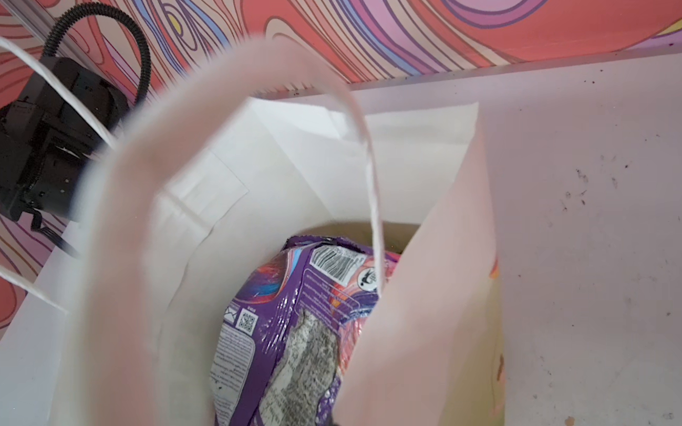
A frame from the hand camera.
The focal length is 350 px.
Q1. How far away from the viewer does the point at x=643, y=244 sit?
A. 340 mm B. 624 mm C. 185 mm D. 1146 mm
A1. A

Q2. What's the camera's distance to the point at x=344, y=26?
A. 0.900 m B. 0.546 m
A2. B

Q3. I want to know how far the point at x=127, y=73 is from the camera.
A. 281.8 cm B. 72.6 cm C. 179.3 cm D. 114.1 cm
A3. B

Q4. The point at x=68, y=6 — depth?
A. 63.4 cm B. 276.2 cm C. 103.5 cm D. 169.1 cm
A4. A

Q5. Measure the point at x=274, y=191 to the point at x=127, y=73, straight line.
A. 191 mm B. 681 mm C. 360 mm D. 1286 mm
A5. B

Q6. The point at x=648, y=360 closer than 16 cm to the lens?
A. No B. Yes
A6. A

